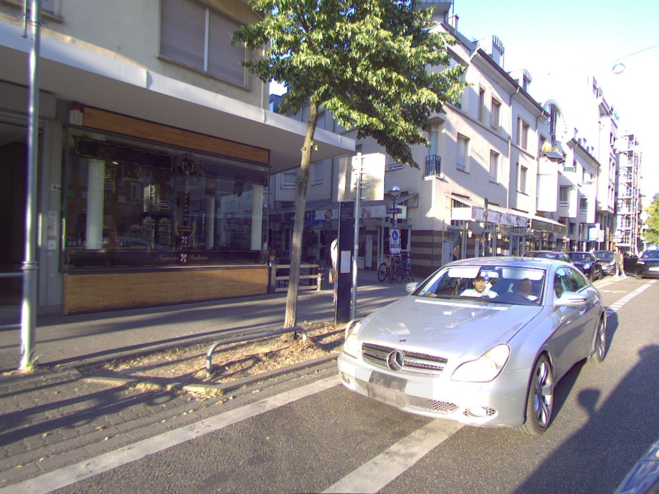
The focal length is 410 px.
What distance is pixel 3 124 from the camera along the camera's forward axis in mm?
7511

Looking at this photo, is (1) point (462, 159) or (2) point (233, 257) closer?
(2) point (233, 257)

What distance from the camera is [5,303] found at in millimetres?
7161

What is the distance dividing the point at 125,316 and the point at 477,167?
1762 centimetres

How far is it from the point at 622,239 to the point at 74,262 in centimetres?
6356

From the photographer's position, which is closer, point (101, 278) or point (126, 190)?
point (101, 278)

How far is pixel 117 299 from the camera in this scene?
7903mm

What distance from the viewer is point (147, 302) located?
27.3ft

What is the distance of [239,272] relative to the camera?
9910mm

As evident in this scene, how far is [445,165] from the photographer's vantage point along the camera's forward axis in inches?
697

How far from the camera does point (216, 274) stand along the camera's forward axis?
31.1 ft

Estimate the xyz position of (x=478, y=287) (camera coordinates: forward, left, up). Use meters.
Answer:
(5.48, -2.01, -0.53)

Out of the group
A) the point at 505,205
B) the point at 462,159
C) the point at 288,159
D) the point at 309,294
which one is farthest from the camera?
the point at 505,205

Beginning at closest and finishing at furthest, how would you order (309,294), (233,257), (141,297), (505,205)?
1. (141,297)
2. (233,257)
3. (309,294)
4. (505,205)

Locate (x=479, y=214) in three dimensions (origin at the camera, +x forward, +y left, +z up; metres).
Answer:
(17.31, -6.40, 1.32)

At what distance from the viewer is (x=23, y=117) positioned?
6.79m

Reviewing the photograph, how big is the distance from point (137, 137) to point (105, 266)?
2.48 m

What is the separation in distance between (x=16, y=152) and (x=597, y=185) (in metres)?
44.1

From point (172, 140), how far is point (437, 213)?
11740 mm

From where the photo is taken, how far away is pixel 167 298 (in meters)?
8.63

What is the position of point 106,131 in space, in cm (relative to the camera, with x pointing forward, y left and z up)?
(767, 415, 208)

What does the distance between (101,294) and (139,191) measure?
11.1 m

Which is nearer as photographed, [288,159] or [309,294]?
[309,294]
